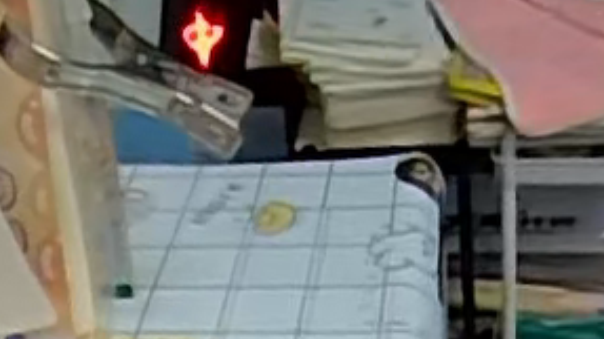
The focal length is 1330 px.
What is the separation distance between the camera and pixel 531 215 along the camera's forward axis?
1.64 metres

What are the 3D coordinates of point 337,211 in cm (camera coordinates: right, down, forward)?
(2.5, 2.9, 92.2)

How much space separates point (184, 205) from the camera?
3.152ft

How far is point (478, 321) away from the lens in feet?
5.24

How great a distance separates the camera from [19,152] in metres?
0.73

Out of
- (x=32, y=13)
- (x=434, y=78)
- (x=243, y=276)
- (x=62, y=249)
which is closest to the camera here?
(x=32, y=13)

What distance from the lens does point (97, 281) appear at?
81.1 cm

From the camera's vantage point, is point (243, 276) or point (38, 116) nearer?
point (38, 116)

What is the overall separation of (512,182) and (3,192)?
0.83 m

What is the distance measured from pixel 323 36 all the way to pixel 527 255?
37.0 centimetres

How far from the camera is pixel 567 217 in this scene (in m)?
1.66

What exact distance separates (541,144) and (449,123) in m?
0.10

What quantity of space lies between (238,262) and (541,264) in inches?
31.46

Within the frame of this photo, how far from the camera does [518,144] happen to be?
144.5 centimetres

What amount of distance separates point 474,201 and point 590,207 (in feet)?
0.47

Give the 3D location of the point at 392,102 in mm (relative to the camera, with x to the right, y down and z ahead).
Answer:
(99, -73, 1454)

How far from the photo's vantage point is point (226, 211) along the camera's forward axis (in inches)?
37.39

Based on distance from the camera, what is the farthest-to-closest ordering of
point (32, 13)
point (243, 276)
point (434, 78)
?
point (434, 78) > point (243, 276) > point (32, 13)

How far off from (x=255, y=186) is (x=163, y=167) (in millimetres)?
80

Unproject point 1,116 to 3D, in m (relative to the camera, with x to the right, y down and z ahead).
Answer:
(-0.161, -0.028, 0.715)

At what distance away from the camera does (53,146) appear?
72.9cm

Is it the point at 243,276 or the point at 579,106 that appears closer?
the point at 243,276

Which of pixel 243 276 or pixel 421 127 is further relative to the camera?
pixel 421 127
